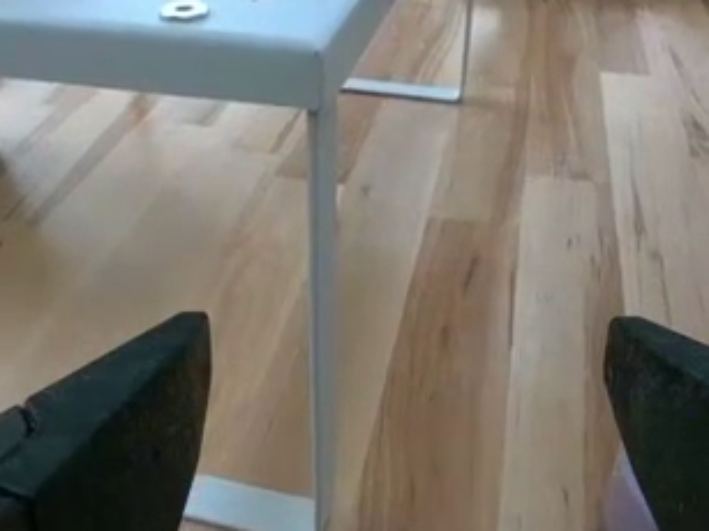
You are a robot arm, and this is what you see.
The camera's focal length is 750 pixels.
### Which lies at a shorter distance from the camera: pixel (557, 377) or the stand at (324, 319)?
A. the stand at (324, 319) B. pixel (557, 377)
A

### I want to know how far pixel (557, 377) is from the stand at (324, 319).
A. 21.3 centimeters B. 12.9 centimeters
B

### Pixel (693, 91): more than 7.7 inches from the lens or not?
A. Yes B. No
A

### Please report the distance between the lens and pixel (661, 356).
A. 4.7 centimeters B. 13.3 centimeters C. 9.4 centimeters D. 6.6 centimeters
C

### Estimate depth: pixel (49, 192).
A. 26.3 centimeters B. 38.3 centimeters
B

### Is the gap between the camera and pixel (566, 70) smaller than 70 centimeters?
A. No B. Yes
B

